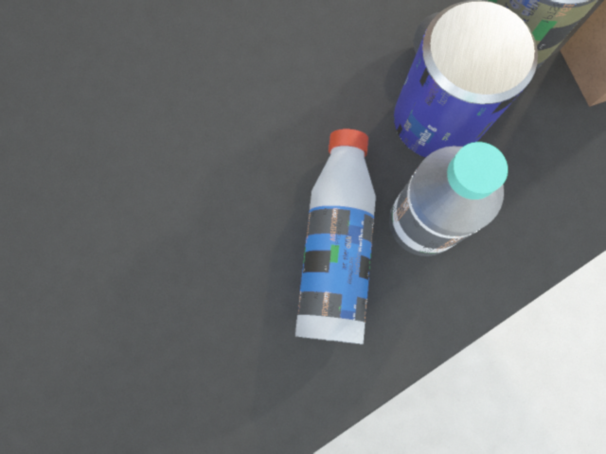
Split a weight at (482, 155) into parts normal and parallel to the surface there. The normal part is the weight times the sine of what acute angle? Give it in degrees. 90°
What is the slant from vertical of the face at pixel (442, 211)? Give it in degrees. 31°
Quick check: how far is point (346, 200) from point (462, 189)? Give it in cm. 9.8 cm
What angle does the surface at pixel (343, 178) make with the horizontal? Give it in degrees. 22°
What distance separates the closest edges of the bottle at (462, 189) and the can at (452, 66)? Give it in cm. 2.4 cm
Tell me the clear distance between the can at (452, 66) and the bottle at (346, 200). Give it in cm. 3.1 cm
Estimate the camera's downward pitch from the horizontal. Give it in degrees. 77°
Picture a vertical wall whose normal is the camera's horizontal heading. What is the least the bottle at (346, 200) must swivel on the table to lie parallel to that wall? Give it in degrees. 84°
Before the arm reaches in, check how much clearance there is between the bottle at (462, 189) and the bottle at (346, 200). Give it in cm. 1.5 cm
